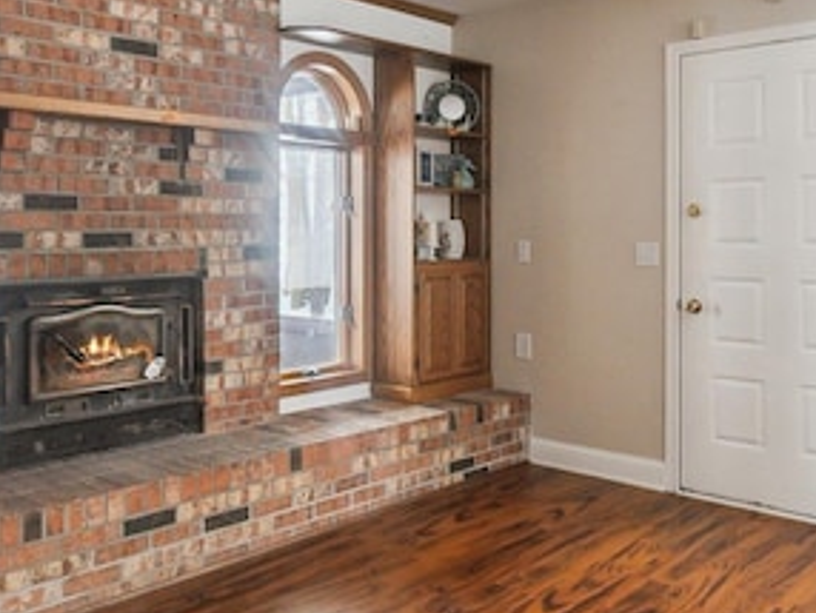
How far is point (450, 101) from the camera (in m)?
5.105
